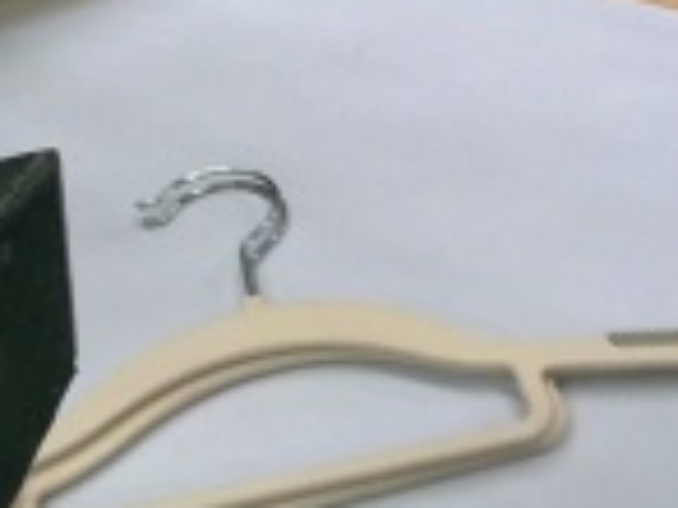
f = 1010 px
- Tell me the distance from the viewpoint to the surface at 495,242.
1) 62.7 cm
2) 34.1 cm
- 2
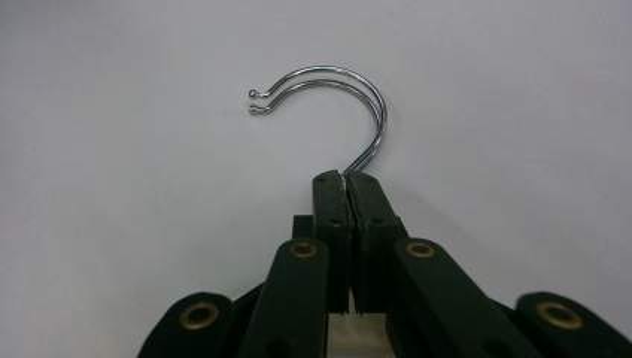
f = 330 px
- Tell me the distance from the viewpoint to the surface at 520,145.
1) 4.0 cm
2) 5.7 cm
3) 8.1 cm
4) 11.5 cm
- 4
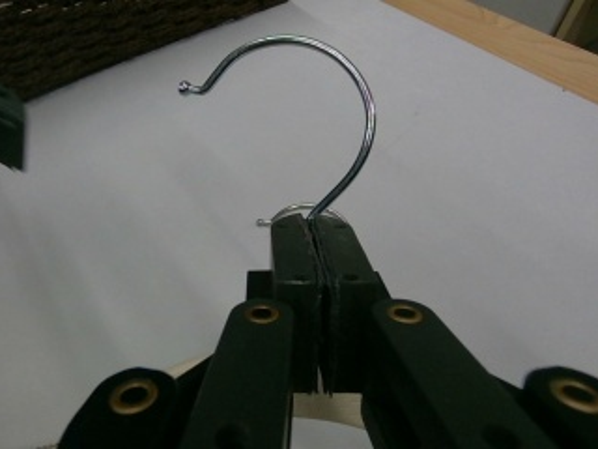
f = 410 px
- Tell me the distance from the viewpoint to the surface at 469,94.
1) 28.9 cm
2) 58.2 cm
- 1
